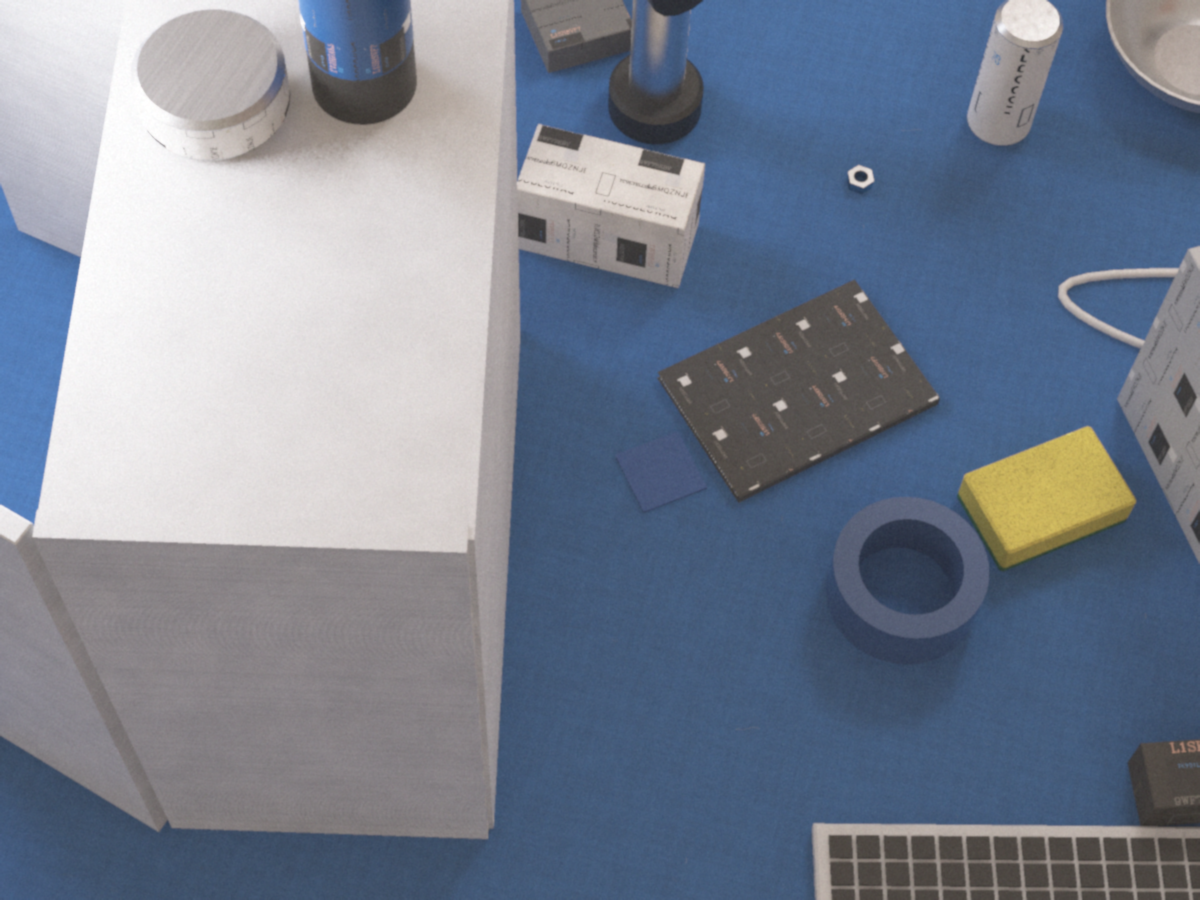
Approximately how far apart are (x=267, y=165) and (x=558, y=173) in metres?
0.49

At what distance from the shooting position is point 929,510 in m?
1.56

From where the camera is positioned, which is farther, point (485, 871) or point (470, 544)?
point (485, 871)

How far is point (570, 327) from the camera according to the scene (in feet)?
5.51

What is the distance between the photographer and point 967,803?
1.50 metres

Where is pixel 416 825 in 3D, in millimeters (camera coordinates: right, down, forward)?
(-125, 256, 1459)

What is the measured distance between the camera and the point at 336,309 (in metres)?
1.14

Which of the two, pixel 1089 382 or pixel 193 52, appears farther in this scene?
pixel 1089 382

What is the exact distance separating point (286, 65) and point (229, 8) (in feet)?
0.18

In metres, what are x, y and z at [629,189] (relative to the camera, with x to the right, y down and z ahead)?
(0.023, -0.200, 1.643)

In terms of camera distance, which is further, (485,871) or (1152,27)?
(1152,27)

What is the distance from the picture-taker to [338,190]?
3.875ft

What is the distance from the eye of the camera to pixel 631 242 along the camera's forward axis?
5.448ft

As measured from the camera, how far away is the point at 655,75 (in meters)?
1.71

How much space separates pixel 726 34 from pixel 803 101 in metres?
0.09

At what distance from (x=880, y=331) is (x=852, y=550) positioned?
8.50 inches

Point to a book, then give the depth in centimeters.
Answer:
[797,390], 164.6 centimeters

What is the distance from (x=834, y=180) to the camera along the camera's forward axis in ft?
5.75
